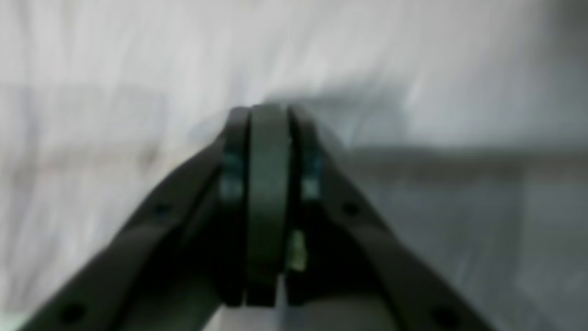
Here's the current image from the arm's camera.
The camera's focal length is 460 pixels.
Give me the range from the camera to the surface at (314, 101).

15.1 centimeters

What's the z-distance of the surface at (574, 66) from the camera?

15.6 centimeters

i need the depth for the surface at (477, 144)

14.8 centimeters

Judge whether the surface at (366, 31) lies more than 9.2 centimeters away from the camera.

yep

